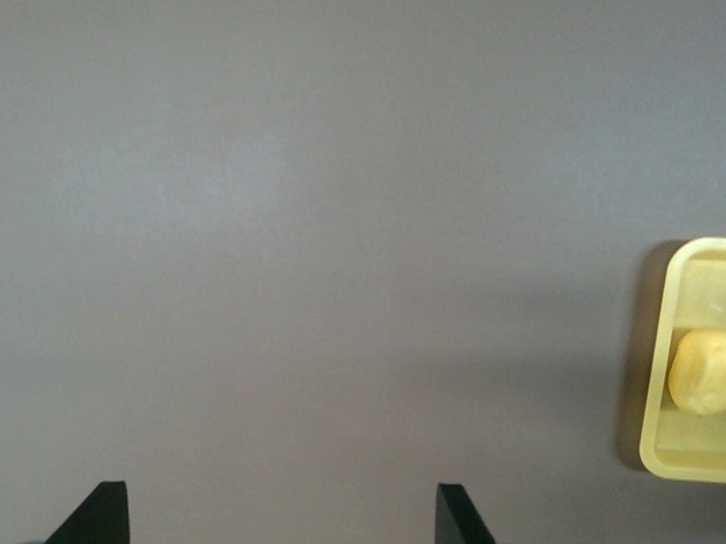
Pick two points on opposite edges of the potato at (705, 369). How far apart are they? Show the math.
Physical span ~ 9.1 cm
Opposite edges: (705, 328), (705, 415)
Apparent span = 415 - 328 = 87 px
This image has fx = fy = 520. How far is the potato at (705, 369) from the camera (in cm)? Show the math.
Distance = focal length * physical span / apparent span = 520 * 9.1 / 87 = 54.4 cm
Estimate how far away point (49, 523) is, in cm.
70.4
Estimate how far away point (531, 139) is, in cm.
55.3
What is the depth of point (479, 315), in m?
0.59
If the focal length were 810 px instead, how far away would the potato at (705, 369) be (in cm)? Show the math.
Distance = focal length * physical span / apparent span = 810 * 9.1 / 87 = 84.7 cm
